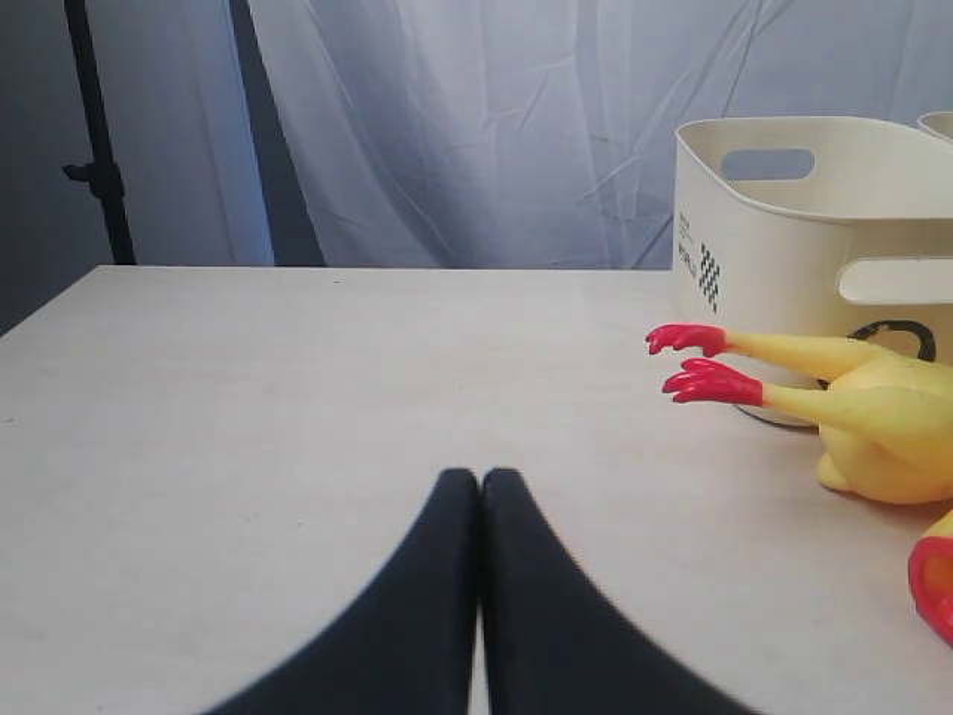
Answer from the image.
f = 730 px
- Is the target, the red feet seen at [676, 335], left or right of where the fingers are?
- From what I can see, right.
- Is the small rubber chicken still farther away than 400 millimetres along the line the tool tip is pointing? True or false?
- false
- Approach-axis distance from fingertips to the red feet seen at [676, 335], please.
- I'd say 264 millimetres.
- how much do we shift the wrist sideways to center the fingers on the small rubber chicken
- Maybe 192 millimetres right.
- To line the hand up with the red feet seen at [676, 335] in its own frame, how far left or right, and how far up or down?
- Shift 106 millimetres right and 71 millimetres down.
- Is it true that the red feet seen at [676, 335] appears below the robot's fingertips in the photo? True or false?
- False.
